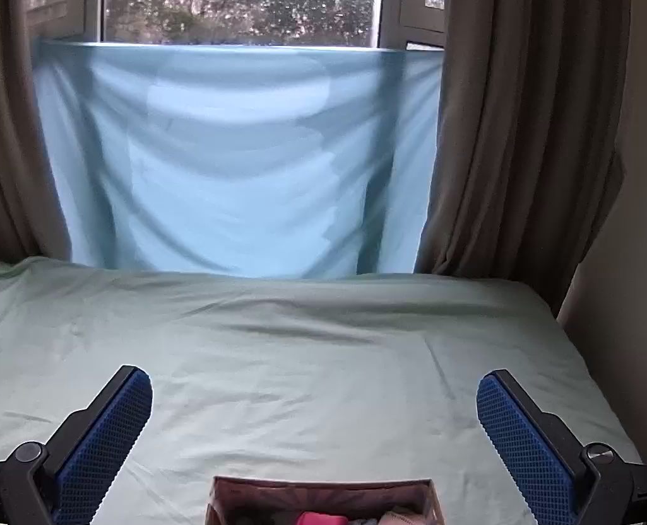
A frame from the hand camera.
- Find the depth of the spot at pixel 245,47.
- It's roughly 34.7 inches from the lens.
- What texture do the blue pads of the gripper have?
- A fine grid of small bumps
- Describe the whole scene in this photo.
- A bed with a pale green sheet stands in front of a window that is partly covered by a hanging light blue cloth, with brown curtains on both sides. Two blue-padded gripper fingers reach in from the lower corners. Between them, at the bottom edge, is an open box with some items inside, including something bright pink.
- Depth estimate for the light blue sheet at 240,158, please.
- The depth is 39.2 inches.
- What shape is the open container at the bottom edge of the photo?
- It looks like a rectangular box with an open top.
